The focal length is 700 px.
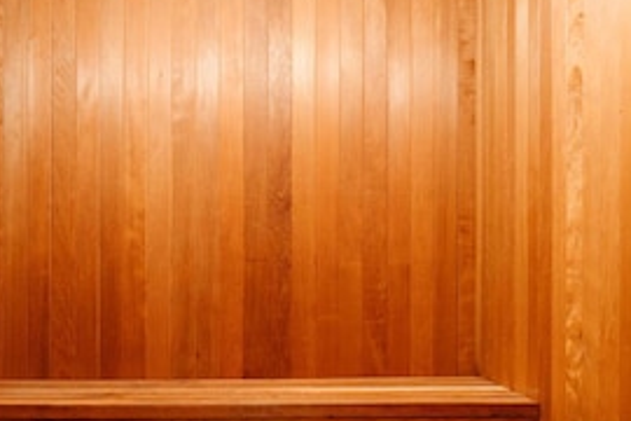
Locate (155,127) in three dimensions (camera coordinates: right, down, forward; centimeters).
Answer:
(-71, -36, 308)

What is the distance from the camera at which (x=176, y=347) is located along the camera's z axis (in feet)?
9.84

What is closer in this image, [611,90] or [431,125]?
[611,90]

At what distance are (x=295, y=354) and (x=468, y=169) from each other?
1.11 metres

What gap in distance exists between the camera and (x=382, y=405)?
2.37 m

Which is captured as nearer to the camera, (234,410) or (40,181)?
(234,410)

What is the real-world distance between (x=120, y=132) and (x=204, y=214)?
1.69 ft

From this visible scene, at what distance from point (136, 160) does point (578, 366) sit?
1957 mm

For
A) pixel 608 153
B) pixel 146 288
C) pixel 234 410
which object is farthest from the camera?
pixel 146 288

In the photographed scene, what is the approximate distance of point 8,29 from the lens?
306 cm

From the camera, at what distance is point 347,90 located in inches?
124

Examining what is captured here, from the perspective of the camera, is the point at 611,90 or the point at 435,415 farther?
the point at 435,415

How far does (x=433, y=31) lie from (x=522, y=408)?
66.3 inches

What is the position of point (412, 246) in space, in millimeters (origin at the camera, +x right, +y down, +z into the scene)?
(417, 171, 3109)

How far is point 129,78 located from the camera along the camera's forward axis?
309 cm

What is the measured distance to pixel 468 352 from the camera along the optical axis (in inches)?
121

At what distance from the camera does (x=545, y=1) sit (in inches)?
96.8

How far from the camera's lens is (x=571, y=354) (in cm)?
215

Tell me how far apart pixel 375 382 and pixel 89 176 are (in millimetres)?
1524

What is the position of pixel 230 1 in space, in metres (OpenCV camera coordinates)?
(-0.39, -0.91, 3.15)

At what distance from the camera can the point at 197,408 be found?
233 cm

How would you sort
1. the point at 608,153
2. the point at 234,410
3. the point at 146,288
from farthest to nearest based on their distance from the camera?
the point at 146,288 > the point at 234,410 > the point at 608,153

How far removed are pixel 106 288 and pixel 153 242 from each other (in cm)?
29
